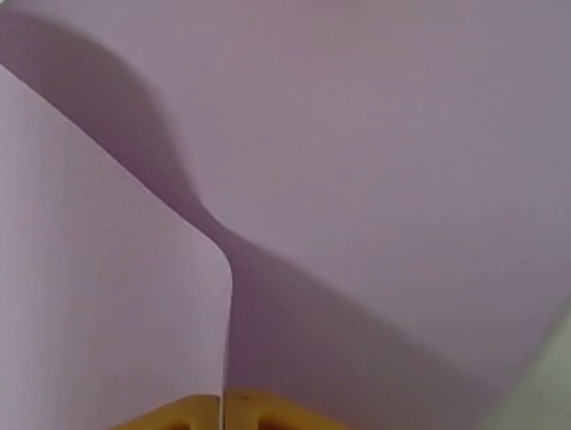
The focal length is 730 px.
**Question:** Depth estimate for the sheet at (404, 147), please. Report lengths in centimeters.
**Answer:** 10.6 cm

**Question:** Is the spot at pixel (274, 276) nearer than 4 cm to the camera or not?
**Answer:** No

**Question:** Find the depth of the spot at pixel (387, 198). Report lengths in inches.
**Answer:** 4.1 in

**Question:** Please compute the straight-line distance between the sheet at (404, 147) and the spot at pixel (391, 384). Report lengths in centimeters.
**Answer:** 3.3 cm

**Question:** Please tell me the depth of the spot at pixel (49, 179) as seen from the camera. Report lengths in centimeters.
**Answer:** 11.7 cm

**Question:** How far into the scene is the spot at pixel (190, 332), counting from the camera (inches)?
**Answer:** 4.3 in

